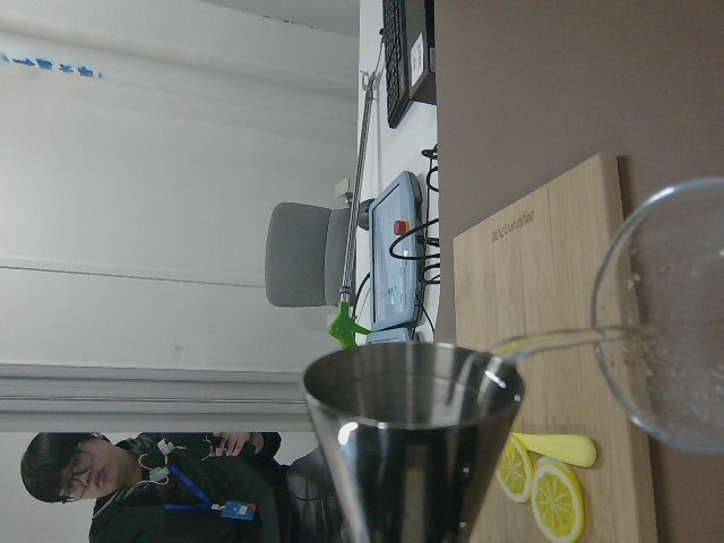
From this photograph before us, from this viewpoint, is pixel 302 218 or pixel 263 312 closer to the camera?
pixel 302 218

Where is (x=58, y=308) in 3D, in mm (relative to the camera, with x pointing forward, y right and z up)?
(2284, -1324, -147)

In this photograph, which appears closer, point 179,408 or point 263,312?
point 179,408

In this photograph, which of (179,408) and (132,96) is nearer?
(179,408)

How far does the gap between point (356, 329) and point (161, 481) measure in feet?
1.704

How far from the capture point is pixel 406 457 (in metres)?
0.159

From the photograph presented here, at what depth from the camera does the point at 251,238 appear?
2582 millimetres

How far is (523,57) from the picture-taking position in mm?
542

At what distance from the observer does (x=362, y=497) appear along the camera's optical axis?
0.169m

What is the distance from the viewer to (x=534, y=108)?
0.515m

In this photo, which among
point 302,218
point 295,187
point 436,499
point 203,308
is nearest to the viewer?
point 436,499

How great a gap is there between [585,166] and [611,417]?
0.631ft

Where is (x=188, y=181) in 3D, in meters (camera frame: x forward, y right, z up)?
(2.525, -0.836, 0.446)

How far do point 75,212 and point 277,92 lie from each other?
107.0 cm

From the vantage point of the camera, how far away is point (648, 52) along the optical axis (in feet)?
1.263

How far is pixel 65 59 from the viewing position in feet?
7.154

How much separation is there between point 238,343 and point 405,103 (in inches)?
65.83

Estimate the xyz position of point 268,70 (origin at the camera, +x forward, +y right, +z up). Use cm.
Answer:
(237.2, -42.4, 92.0)

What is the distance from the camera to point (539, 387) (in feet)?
1.473

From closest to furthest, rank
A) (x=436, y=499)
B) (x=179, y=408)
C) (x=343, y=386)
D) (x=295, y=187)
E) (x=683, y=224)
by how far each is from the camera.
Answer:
(x=683, y=224) < (x=436, y=499) < (x=343, y=386) < (x=179, y=408) < (x=295, y=187)

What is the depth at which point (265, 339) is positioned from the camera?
2.509m

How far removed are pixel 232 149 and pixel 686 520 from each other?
2.562m

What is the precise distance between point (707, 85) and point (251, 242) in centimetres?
236.8
